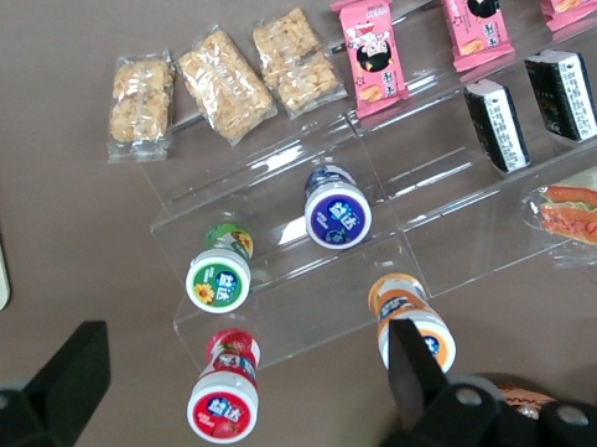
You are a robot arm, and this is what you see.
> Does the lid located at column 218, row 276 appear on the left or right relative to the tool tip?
left
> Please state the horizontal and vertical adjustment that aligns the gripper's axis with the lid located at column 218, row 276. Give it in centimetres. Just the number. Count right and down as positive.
(-4.7, 7.9)
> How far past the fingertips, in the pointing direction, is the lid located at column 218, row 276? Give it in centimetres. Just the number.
24.7
